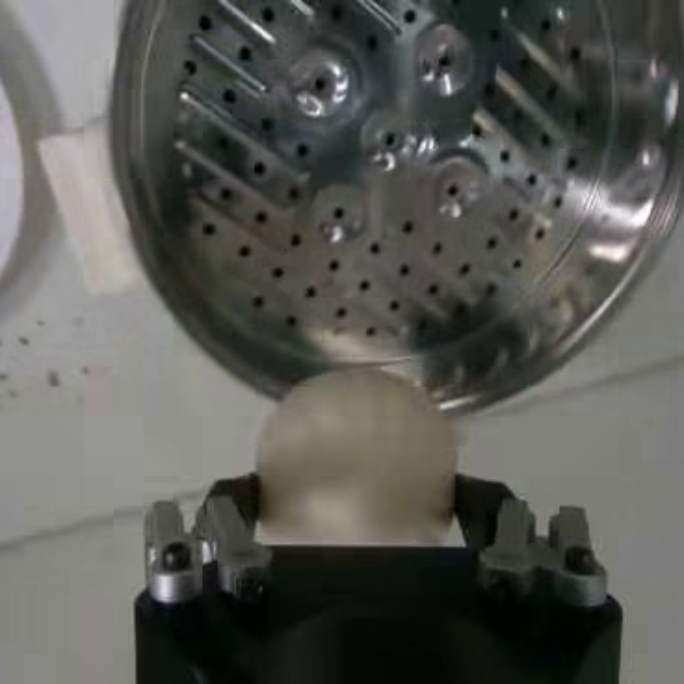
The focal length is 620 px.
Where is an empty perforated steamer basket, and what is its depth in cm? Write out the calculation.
Pixel: (192, 168)
Endpoints: (125, 206), (683, 206)
Span in the image = 683 − 125 = 558 px
Real span ≈ 29.6 cm
Distance from the camera = focal length × real span ÷ span in the image = 620 × 29.6 ÷ 558 = 32.9 cm
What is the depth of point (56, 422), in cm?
55.3
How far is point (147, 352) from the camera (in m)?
0.541
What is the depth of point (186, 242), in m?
0.367
